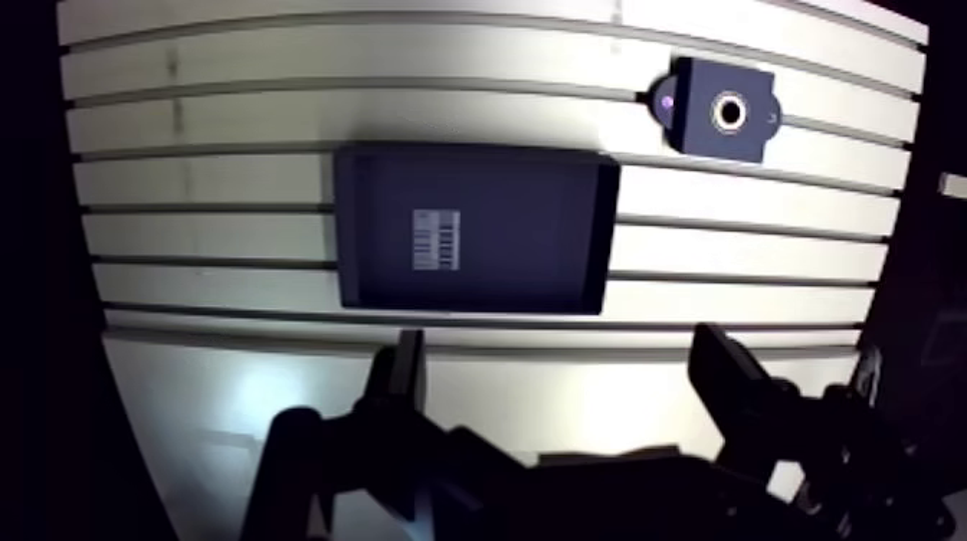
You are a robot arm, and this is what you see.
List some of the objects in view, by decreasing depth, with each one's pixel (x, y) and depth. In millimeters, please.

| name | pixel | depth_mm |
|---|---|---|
| dark blue bearing block | [420, 226] | 430 |
| dark blue bearing block | [708, 108] | 371 |

